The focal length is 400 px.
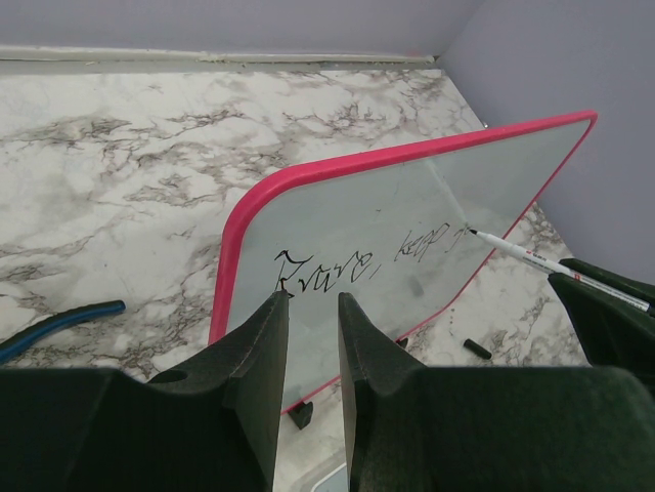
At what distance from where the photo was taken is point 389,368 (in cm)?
8.0

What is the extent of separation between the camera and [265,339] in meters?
0.10

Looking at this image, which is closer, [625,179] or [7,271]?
[7,271]

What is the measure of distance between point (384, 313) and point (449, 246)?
76 mm

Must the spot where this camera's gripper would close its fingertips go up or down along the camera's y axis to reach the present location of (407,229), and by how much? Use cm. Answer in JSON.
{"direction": "up", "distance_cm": 3.2}

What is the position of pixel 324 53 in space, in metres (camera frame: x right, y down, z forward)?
(-0.010, -0.333, 0.675)

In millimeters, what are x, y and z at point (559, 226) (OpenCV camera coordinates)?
(457, -50, 796)

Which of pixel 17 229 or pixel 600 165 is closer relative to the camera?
pixel 17 229

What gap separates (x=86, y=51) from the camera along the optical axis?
1.478ft

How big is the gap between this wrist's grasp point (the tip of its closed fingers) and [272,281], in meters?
0.04

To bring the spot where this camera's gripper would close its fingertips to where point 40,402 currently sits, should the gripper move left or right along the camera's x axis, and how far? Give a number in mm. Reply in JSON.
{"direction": "left", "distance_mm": 17}

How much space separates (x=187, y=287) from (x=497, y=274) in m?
0.47

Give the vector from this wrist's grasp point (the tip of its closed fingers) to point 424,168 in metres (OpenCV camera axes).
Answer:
(0.053, -0.059, 0.049)

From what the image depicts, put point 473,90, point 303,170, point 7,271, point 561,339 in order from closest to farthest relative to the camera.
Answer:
point 303,170, point 7,271, point 561,339, point 473,90

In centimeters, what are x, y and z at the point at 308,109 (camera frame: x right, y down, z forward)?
(-3.3, -21.1, 59.5)

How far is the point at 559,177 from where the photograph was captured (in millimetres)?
774

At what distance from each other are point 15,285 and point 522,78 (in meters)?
0.86

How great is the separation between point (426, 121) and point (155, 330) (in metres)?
0.59

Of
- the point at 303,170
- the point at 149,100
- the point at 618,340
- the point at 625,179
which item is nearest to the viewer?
the point at 303,170

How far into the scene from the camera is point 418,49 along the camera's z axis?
82.2 centimetres

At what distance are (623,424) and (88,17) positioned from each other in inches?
22.12

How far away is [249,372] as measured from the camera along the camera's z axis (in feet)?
0.26

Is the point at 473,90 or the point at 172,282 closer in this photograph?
the point at 172,282

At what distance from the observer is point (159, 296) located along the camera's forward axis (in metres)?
0.38

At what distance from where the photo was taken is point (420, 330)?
0.51 metres

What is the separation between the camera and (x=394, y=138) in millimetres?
661

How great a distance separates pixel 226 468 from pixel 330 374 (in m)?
0.32
